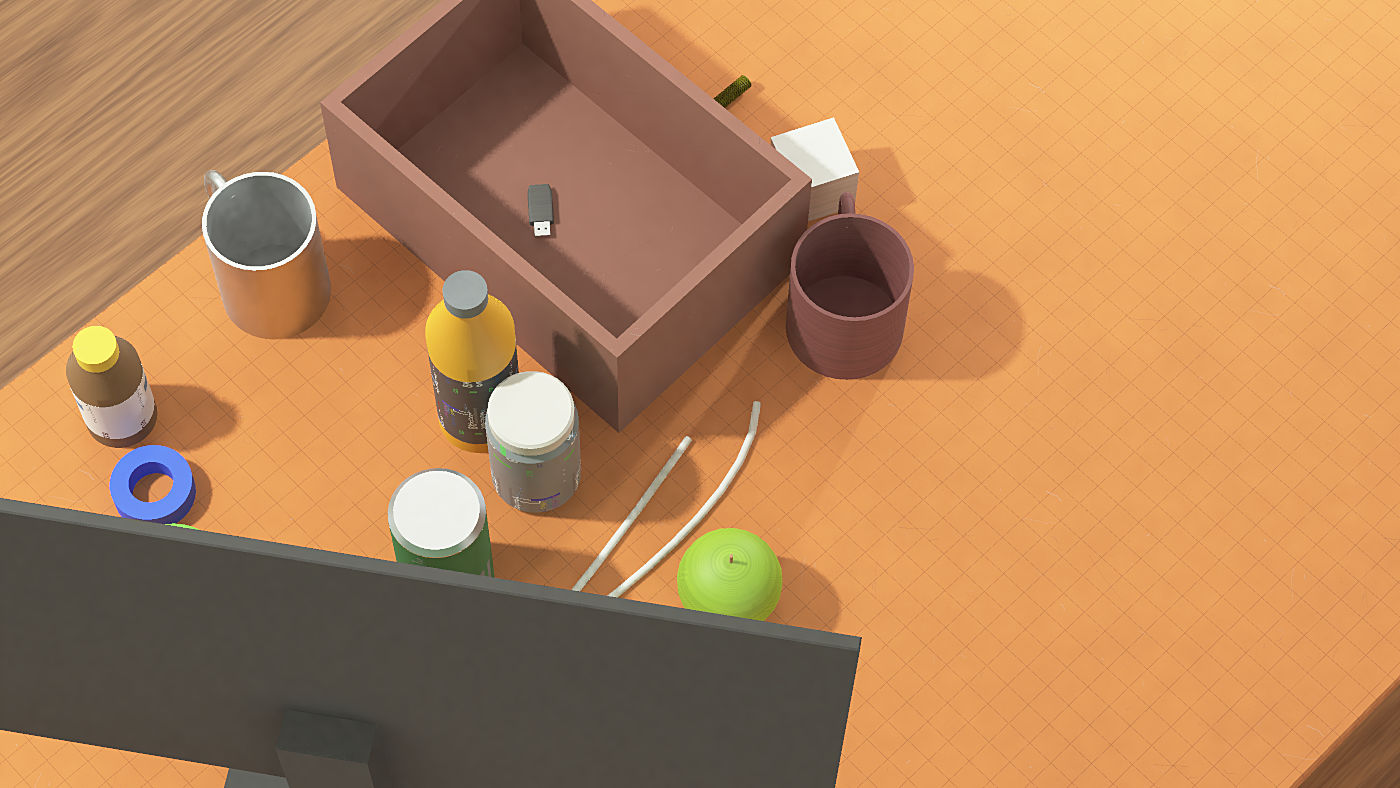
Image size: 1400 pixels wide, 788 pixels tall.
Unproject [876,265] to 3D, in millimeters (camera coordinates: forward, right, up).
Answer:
(2071, 131, 95)

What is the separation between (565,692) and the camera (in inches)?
60.89

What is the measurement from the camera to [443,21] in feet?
6.776

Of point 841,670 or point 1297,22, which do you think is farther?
point 1297,22

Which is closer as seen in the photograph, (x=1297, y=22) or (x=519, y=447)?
(x=519, y=447)

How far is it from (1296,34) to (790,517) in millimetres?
584

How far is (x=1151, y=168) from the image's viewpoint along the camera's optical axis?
84.68 inches

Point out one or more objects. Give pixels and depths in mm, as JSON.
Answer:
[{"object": "bottle", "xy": [468, 357], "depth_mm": 1909}, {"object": "mug", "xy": [848, 285], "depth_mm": 2096}]

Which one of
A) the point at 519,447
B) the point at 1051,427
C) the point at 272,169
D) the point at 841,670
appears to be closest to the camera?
the point at 841,670

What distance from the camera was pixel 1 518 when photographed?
1.456 meters

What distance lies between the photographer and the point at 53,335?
2.970 meters

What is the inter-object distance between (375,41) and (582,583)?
1306mm

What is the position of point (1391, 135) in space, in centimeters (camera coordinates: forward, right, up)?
(216.8, 53.6, 20.0)

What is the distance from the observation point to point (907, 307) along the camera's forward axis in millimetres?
2028

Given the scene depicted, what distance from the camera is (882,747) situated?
76.28 inches

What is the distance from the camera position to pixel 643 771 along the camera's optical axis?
1.644 metres

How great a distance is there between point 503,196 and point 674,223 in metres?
0.132

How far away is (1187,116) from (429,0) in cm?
123.1
